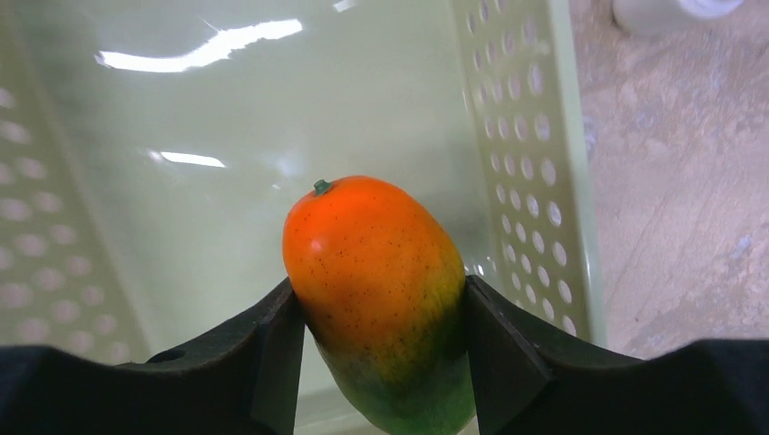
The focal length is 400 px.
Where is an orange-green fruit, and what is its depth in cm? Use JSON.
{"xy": [372, 260], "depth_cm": 11.5}
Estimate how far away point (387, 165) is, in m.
0.195
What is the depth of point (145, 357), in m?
0.201
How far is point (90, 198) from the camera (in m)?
0.187
